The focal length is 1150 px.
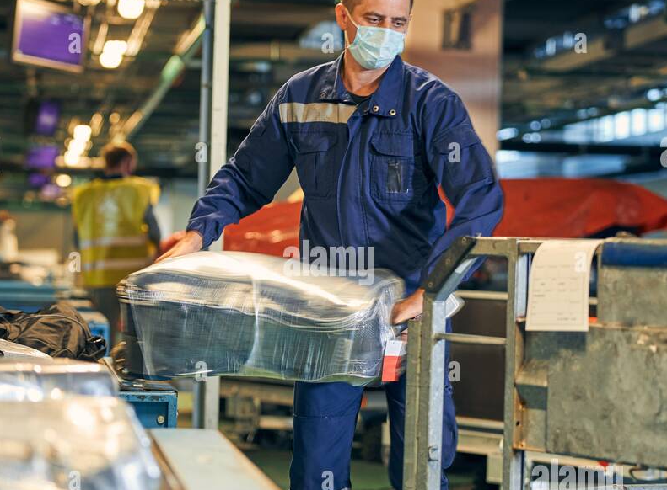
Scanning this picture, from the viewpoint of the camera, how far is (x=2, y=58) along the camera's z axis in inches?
527

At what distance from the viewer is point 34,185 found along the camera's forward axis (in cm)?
2667

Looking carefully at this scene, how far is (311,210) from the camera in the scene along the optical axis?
3458 millimetres

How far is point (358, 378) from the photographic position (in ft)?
9.63

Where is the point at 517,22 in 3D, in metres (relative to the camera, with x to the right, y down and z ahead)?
(2.00, -2.43, 12.72)

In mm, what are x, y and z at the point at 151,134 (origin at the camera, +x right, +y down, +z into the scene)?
(-3394, -2061, 21616)

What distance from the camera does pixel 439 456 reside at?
2706mm

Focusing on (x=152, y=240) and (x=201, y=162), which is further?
(x=152, y=240)

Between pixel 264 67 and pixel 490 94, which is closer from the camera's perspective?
pixel 490 94

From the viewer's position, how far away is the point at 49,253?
93.0 ft

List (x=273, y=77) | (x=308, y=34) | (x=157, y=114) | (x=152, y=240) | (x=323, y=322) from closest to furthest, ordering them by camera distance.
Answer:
(x=323, y=322), (x=152, y=240), (x=308, y=34), (x=273, y=77), (x=157, y=114)

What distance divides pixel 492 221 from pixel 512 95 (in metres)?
13.4

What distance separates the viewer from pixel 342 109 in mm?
3421

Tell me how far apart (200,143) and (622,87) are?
37.3 feet

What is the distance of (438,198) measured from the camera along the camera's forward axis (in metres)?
3.47

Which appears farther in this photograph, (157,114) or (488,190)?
(157,114)

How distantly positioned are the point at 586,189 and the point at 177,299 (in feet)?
15.5

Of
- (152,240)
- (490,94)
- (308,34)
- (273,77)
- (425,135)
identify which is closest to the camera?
(425,135)

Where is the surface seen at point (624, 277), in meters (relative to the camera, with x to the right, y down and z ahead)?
(0.61, 0.07, 2.43)

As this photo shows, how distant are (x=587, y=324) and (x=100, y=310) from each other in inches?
248

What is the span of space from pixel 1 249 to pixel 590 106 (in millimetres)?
13126

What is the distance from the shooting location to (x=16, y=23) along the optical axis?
26.9 ft

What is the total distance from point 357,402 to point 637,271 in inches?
44.7
